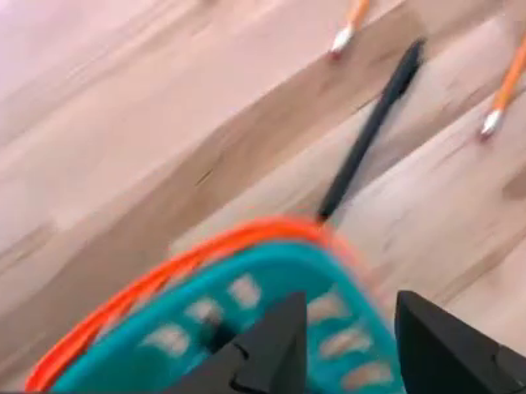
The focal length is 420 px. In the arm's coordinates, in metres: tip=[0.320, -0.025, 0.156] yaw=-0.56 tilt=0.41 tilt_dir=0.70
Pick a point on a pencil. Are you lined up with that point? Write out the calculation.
Pencil: pixel (513, 77)
Where the gripper would land: (303, 278)
Error right in the picture ≈ 0.145 m
Error up in the picture ≈ 0.137 m
Picture right, in the arm's axes = (cos(yaw), sin(yaw)) = (cos(-0.56), sin(-0.56)) = (0.847, -0.531)
Picture up, in the arm's axes = (-sin(yaw), cos(yaw)) = (0.531, 0.847)
Move = error right · picture right + error up · picture up = 0.145 · (0.847, -0.531) + 0.137 · (0.531, 0.847) = (0.196, 0.039) m
New position = tip + move = (0.320, -0.025) + (0.196, 0.039) = (0.516, 0.014) m
Length of the move = √(0.196² + 0.039²) = 0.200 m
Lined up (within 0.02 m)? 0.200 ≥ 0.02, so no
